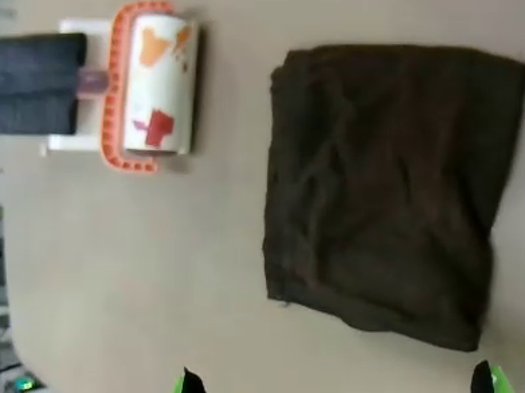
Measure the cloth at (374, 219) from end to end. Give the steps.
Real span ≈ 16.9 cm
Opposite edges: (355, 326), (406, 45)
Span in pixels = √((406 - 355)² + (326 - 45)²) = 286 px
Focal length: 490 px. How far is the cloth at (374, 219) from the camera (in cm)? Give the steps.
Depth = focal length × real span / span in pixels = 490 × 16.9 / 286 = 29.0 cm
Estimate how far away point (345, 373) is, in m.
0.32
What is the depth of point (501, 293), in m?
0.25
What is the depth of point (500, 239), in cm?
25.1
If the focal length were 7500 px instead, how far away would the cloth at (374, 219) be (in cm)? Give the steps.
Depth = focal length × real span / span in pixels = 7500 × 16.9 / 286 = 443.2 cm
